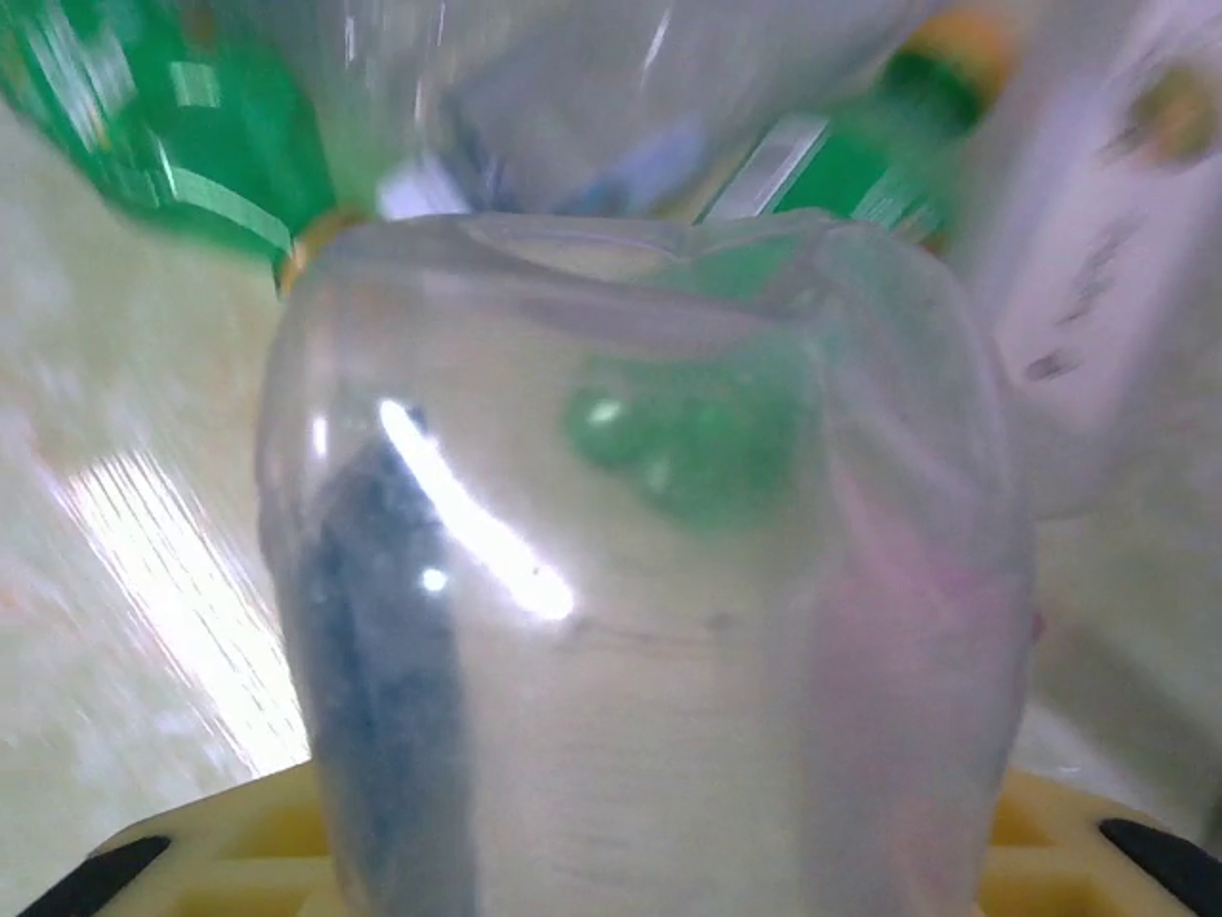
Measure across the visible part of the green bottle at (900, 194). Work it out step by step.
Physical size ~ 4.4 cm
Edges: (841, 105), (935, 246)
Size in the image = sqrt((935 - 841)**2 + (246 - 105)**2) = 169 px
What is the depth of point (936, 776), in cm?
7.1
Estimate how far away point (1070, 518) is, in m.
0.236
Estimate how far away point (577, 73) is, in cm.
23.6
